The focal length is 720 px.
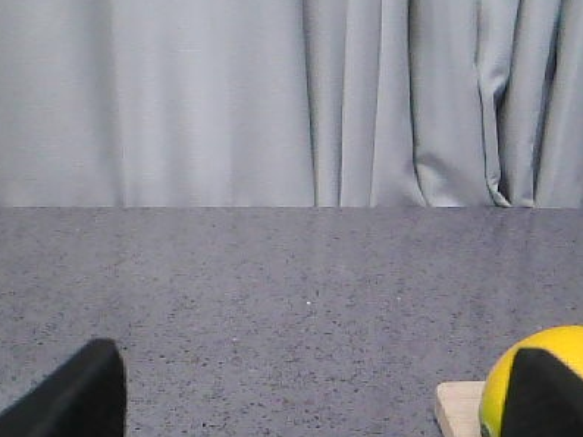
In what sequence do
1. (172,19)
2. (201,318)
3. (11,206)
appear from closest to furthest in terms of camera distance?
(201,318) → (172,19) → (11,206)

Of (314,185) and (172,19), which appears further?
(314,185)

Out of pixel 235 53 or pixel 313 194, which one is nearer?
pixel 235 53

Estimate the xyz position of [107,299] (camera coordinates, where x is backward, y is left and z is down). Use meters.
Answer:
(-0.569, 0.141, 0.062)

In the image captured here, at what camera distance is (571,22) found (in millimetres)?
689

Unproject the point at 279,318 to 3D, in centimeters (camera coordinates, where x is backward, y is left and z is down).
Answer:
(-54.4, 0.9, 7.5)

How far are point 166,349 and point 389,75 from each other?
34.8 centimetres

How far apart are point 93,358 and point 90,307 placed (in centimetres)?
47.3

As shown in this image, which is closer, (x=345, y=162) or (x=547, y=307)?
(x=547, y=307)

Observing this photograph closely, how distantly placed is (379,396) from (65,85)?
0.430 meters

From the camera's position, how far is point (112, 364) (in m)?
0.105

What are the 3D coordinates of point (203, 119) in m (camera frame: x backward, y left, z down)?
(-0.722, 0.088, -0.099)

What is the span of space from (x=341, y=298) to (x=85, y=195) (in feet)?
1.016

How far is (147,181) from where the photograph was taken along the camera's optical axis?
2.444 feet

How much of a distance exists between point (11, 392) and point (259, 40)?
388 millimetres

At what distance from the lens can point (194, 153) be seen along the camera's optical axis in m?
0.735

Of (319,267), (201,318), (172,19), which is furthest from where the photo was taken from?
(172,19)

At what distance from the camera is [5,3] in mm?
658

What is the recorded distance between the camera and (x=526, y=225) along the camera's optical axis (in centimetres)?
72.0

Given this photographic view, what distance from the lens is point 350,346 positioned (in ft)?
1.679

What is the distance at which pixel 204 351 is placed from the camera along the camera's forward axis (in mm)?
504

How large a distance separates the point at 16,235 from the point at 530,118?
1.659 ft

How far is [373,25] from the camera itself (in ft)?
2.233
